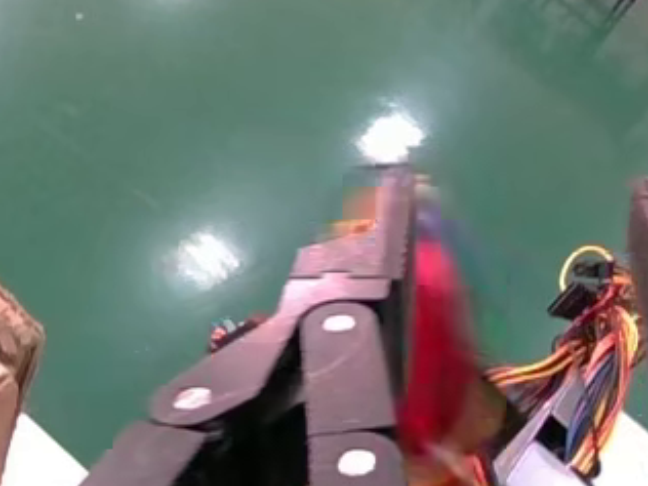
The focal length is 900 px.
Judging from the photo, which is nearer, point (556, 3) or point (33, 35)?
point (33, 35)

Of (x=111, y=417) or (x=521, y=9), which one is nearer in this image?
(x=111, y=417)

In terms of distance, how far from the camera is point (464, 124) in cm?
254.8

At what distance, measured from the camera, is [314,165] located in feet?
6.952

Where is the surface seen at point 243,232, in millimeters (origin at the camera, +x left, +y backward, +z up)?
(158, -1881, 23)

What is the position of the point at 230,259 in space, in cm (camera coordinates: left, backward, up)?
(17.6, -181.5, -3.0)

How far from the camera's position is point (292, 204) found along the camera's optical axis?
6.561 ft

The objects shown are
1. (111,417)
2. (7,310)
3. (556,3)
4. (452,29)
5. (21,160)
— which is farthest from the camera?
(556,3)

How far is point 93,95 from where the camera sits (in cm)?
195.3

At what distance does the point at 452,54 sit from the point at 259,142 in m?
0.965

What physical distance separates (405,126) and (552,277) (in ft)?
1.867

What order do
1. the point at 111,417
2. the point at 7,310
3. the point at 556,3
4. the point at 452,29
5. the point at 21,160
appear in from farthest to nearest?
1. the point at 556,3
2. the point at 452,29
3. the point at 21,160
4. the point at 111,417
5. the point at 7,310

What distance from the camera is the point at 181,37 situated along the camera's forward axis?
2.218 meters

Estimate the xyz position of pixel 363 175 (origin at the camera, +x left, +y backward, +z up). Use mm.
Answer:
(-103, -2182, 166)

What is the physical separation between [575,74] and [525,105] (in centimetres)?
45.5

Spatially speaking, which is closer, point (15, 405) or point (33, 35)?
point (15, 405)

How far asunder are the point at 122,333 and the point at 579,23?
2.515m

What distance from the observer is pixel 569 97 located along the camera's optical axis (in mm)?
2982

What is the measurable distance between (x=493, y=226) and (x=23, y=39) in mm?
1172

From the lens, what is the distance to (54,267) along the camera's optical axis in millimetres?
1626

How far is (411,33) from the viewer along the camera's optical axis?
2.761m

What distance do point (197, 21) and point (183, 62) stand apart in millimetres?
185

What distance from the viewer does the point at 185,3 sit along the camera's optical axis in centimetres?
231.8
